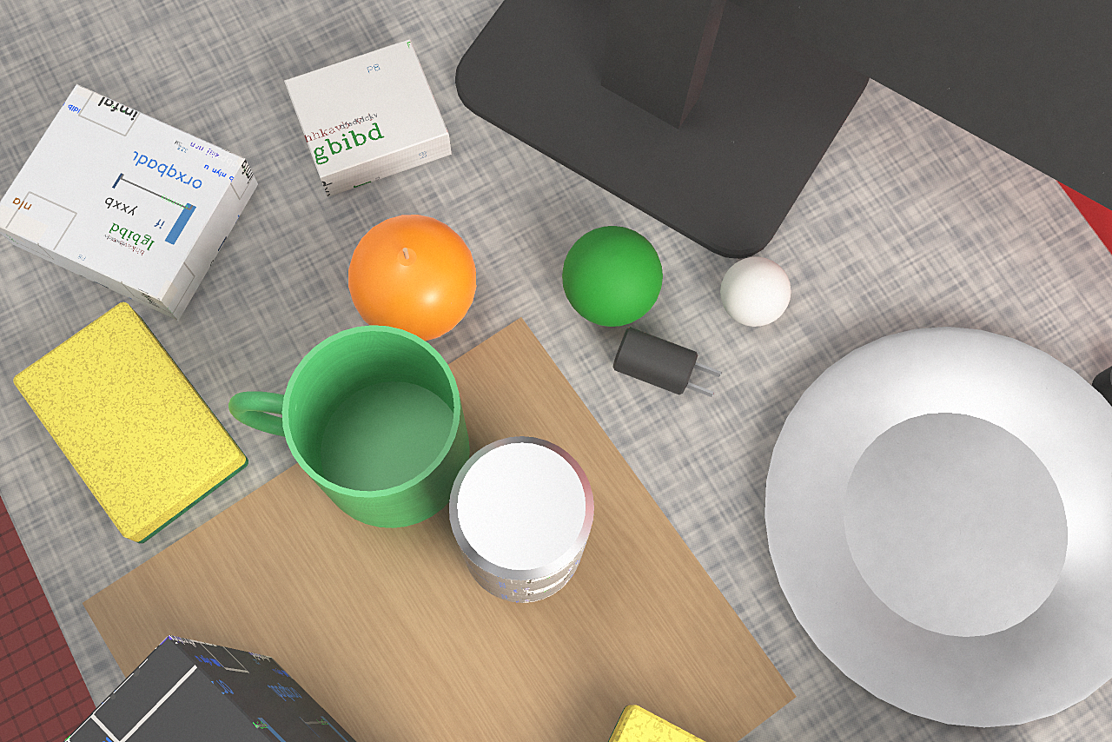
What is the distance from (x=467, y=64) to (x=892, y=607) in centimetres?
40.4

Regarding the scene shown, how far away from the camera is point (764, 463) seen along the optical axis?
667mm

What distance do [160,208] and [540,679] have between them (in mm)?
335

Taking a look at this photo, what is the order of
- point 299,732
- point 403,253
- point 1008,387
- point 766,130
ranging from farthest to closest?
point 766,130, point 1008,387, point 403,253, point 299,732

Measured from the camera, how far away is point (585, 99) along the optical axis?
71.7cm

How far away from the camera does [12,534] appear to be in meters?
1.569

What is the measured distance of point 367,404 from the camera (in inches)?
26.19

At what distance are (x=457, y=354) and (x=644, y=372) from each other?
10.9 cm

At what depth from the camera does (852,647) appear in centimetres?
62.5

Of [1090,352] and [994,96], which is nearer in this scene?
[994,96]

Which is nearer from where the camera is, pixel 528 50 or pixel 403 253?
pixel 403 253

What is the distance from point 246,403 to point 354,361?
0.204 feet

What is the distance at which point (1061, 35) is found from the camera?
511mm

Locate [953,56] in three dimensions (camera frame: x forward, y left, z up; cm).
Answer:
(56.1, -18.9, 15.0)

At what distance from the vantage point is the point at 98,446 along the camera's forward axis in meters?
0.635

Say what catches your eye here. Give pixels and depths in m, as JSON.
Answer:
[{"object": "mug", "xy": [370, 424], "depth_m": 0.662}, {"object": "sponge", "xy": [130, 423], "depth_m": 0.639}]

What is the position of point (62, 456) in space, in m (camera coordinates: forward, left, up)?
(0.659, 0.276, -0.048)

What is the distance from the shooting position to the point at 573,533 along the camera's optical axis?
0.529 m
